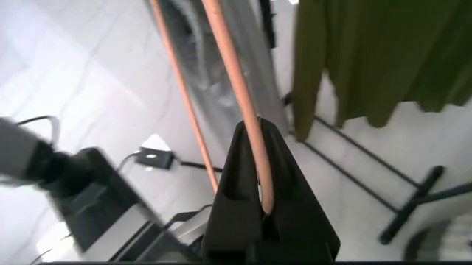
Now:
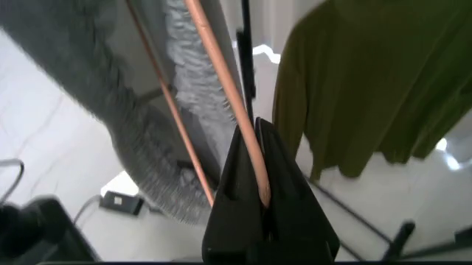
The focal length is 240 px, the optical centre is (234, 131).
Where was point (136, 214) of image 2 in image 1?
[168, 168]
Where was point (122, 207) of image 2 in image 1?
[155, 162]
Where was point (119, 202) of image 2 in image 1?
[153, 157]
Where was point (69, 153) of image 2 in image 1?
[102, 115]
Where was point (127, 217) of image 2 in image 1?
[160, 170]
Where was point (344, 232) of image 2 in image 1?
[368, 179]
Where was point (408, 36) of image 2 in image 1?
out of view
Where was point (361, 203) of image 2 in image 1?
[387, 150]
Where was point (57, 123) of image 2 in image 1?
[86, 88]
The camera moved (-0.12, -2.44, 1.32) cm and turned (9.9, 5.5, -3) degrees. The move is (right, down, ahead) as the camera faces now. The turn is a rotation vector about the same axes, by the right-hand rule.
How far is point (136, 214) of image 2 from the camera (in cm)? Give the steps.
In image 1: (168, 168)
Lens distortion: small
Without the rotation = (168, 168) rotated by (-9.9, -5.5, 3) degrees = (136, 210)
Parallax in y = 210 − 214 = -4 px, too small to triangulate
Estimated depth ≈ 112.7 cm
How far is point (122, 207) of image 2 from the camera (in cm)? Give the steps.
In image 1: (155, 162)
Lens distortion: small
Without the rotation = (155, 162) rotated by (-9.9, -5.5, 3) degrees = (122, 202)
Parallax in y = 202 − 207 = -5 px, too small to triangulate
Estimated depth ≈ 112.7 cm
